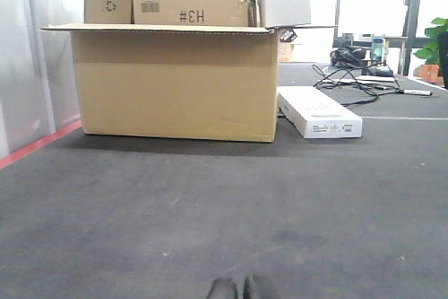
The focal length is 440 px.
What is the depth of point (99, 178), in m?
0.779
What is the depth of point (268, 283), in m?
0.462
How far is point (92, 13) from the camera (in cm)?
109.7
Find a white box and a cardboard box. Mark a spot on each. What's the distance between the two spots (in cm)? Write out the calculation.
White box: at (317, 116), depth ≈ 109.0 cm
Cardboard box: at (169, 81), depth ≈ 99.0 cm
Offset across the image ≈ 35.2 cm
Depth offset = 109.0 - 99.0 = 10.0 cm
Distance = sqrt(offset across the image^2 + depth offset^2) = sqrt(35.2^2 + 10.0^2) = 36.6 cm
